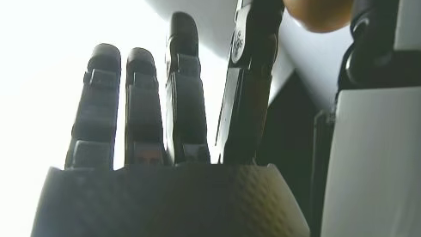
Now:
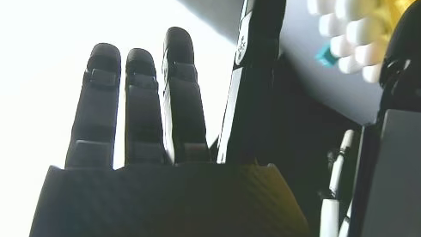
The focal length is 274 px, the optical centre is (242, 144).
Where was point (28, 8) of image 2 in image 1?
out of view
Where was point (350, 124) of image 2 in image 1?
hidden
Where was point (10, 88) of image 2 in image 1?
out of view
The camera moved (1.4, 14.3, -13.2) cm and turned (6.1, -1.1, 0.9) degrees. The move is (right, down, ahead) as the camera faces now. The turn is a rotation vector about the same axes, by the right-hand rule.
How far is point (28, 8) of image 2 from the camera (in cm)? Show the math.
In image 1: out of view, so can't triangulate
Depth ≈ 39.1 cm
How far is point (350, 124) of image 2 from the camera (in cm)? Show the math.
In image 1: hidden, so can't triangulate
Depth ≈ 81.3 cm
